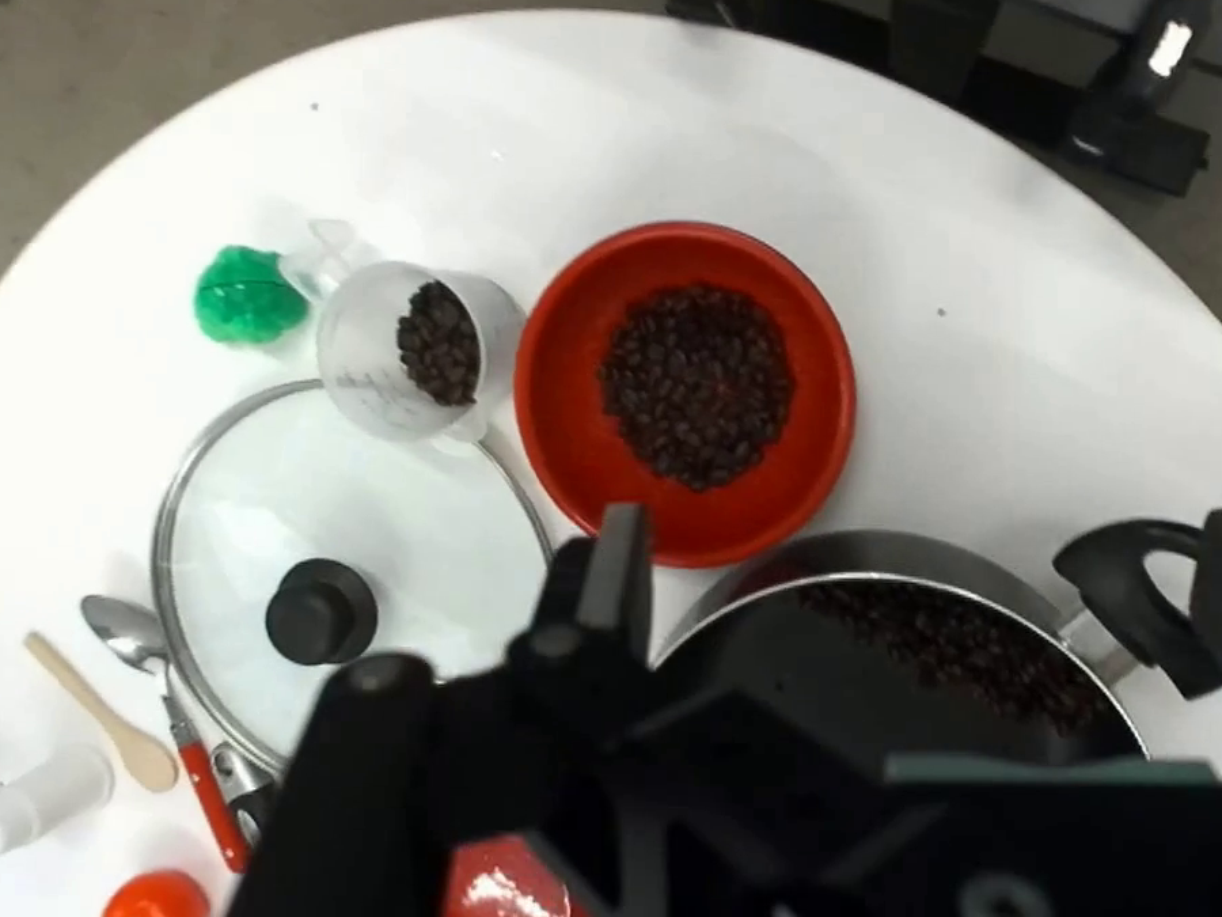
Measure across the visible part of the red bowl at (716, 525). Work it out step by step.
Physical size ≈ 15.1 cm
Opposite edges: (528, 323), (844, 460)
Size in pixels = √((844 - 528)² + (460 - 323)²) = 344 px
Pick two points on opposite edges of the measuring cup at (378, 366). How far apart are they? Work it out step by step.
Physical size ≈ 9.3 cm
Opposite edges: (356, 423), (418, 266)
Size in pixels = √((418 - 356)² + (423 - 266)²) = 169 px
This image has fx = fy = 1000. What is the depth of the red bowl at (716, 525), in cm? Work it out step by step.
Depth = focal length · physical size / size in pixels = 1000 · 15.1 / 344 = 43.9 cm
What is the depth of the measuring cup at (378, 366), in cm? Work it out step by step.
Depth = focal length · physical size / size in pixels = 1000 · 9.3 / 169 = 55.0 cm
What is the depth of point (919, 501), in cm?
51.1
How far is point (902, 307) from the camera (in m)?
0.497
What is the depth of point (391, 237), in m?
0.535
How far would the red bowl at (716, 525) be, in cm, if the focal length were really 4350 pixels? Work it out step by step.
Depth = focal length · physical size / size in pixels = 4350 · 15.1 / 344 = 190.9 cm
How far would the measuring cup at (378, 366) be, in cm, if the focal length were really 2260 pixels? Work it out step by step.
Depth = focal length · physical size / size in pixels = 2260 · 9.3 / 169 = 124.4 cm
